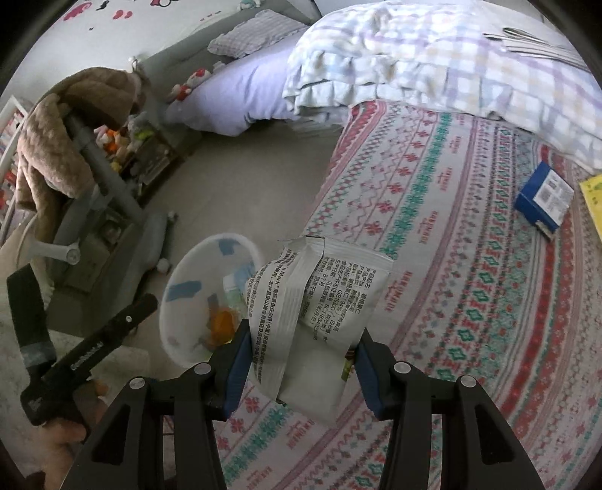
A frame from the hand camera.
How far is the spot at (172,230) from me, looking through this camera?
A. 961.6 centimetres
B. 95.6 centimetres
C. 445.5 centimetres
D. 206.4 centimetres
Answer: B.
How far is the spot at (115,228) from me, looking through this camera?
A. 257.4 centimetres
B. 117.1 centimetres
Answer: B.
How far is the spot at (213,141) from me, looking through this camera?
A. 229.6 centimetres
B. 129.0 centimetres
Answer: B.
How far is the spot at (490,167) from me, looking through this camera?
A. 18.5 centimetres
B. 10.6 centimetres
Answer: A.
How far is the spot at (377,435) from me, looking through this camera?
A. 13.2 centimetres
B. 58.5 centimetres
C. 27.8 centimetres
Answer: A.
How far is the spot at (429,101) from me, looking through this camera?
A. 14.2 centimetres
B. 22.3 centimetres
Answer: B.
